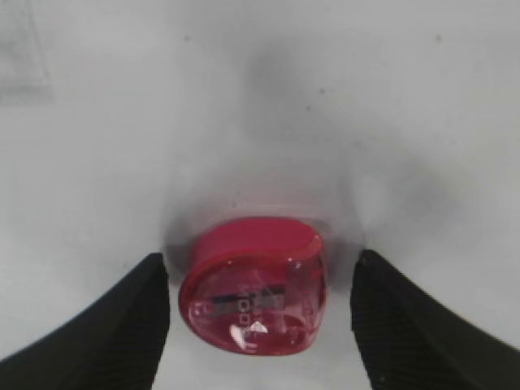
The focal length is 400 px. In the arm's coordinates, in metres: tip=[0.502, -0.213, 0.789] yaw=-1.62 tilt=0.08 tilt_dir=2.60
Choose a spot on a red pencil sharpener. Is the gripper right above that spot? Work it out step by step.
Red pencil sharpener: pixel (253, 292)
Going straight down, the gripper lands at: (257, 263)
Gap right in the image ≈ -0.001 m
Gap up in the image ≈ 0.002 m
Image right, in the arm's axes = (cos(yaw), sin(yaw)) = (cos(-1.62), sin(-1.62)) = (-0.049, -0.999)
Image up, in the arm's axes = (-sin(yaw), cos(yaw)) = (0.999, -0.049)
Move = gap right × image right + gap up × image up = -0.001 × (-0.049, -0.999) + 0.002 × (0.999, -0.049) = (0.002, 0.001) m
Target = tip + move = (0.502, -0.213) + (0.002, 0.001) = (0.504, -0.212) m
Distance to move = √(0.002² + 0.001²) = 0.002 m
Lined up (within 0.02 m)? 0.002 < 0.02, so yes
